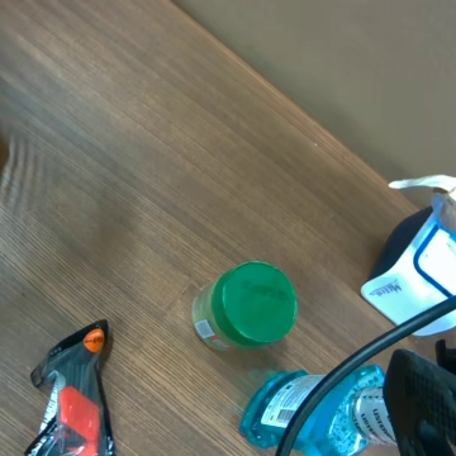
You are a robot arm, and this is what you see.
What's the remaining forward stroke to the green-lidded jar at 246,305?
19.1 centimeters along the approach axis.

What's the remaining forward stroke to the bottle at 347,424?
10.6 centimeters along the approach axis.

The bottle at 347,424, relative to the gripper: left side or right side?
Hmm, right.

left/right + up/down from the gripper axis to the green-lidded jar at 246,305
Shift 5.2 centimeters to the right and 12.3 centimeters down.

